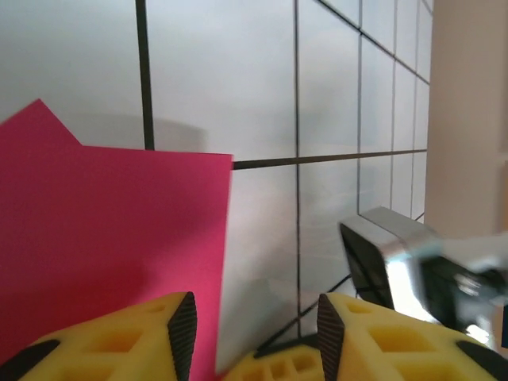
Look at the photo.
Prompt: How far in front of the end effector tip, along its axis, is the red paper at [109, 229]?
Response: 1.4 centimeters.

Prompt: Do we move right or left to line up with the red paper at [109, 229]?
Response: Left.

